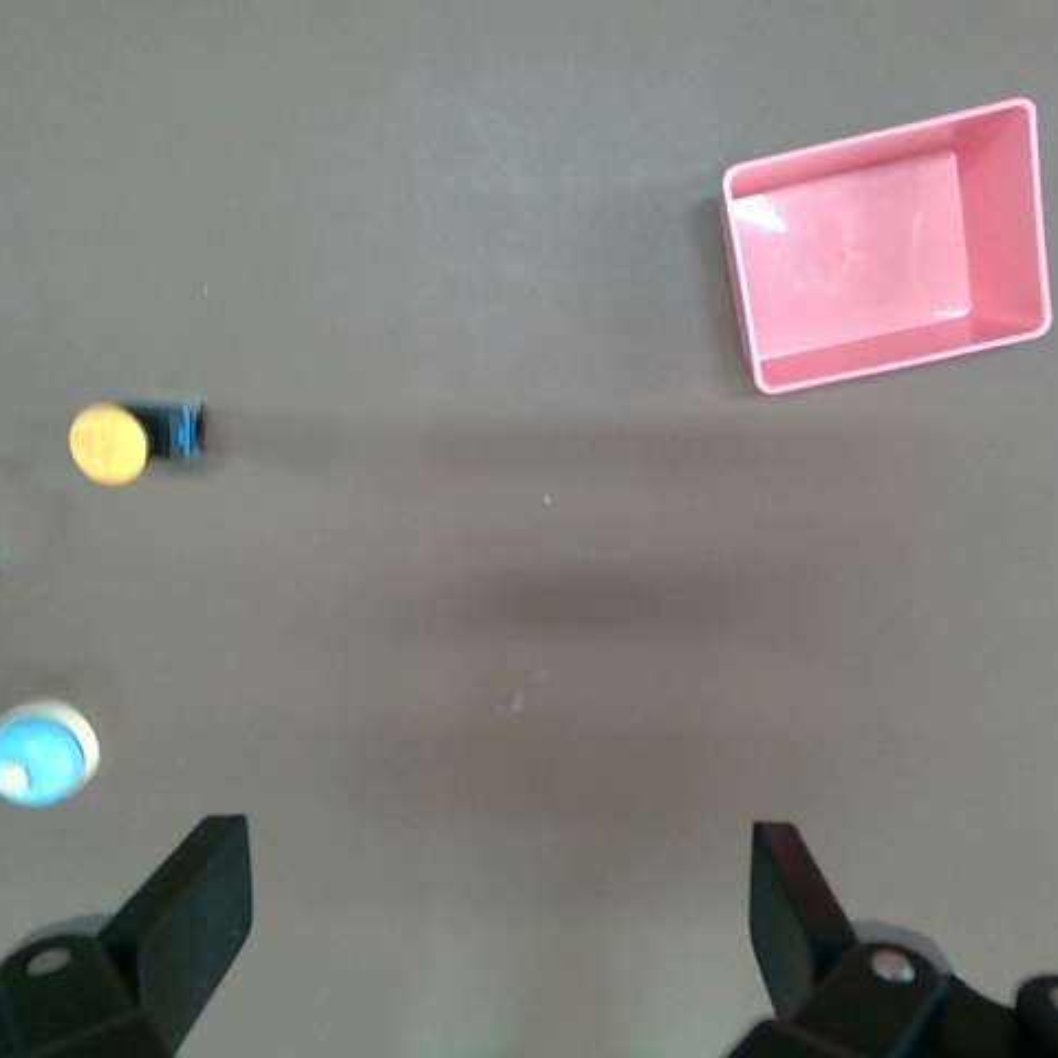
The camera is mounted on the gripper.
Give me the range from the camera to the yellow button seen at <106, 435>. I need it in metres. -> Close to 0.433m.
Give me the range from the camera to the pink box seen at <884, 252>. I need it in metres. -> Close to 0.469m.
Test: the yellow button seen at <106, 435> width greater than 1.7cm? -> Yes.
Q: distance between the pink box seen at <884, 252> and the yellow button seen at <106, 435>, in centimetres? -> About 42.5cm apart.
